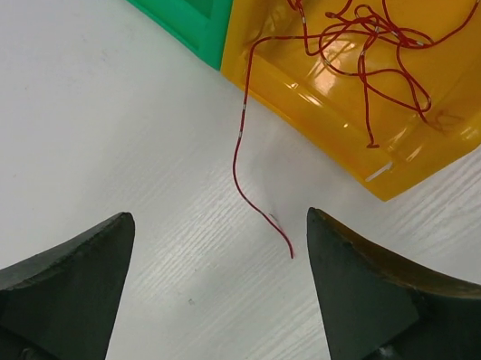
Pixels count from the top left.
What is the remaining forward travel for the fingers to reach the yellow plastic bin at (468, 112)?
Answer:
3.0 cm more.
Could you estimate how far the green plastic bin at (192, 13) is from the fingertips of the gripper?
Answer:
Close to 11.9 cm.
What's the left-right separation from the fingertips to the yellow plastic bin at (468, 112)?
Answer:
For the yellow plastic bin at (468, 112): 10.2 cm right.
